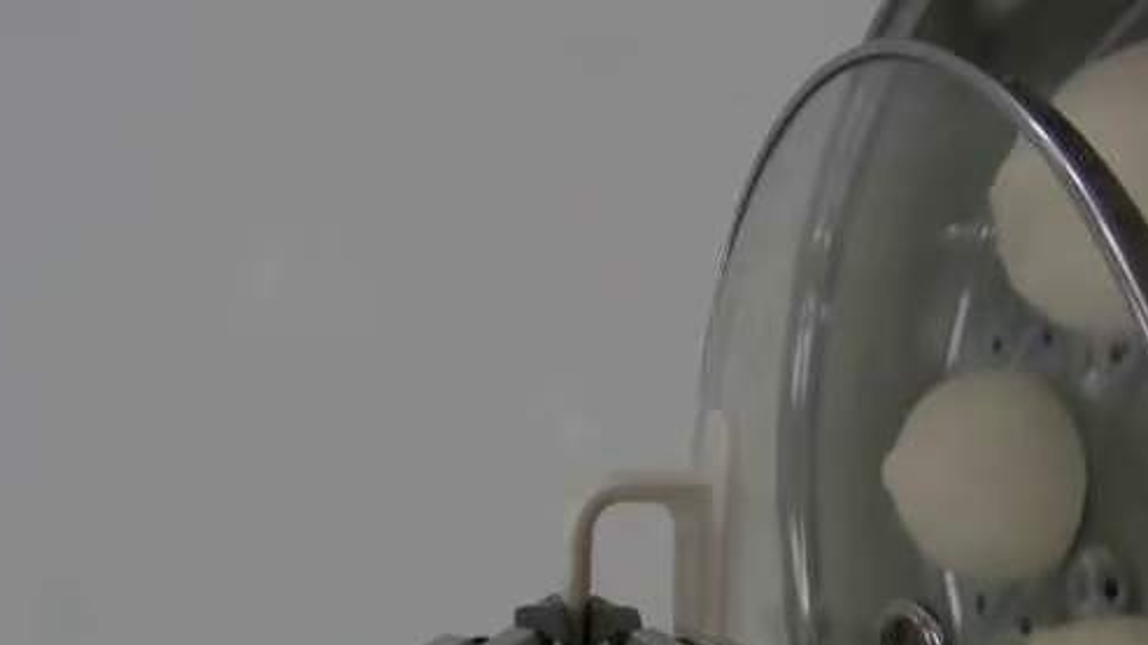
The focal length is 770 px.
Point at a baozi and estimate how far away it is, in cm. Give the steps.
Location: (983, 471)
Endpoints: (984, 371), (984, 580)
Span in pixels = 580 - 371 = 209 px
Real span: about 7.1 cm
Depth = focal length * real span / span in pixels = 770 * 7.1 / 209 = 26.2 cm
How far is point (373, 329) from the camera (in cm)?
57.1
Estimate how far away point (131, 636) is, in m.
0.585
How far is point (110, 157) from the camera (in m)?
0.548
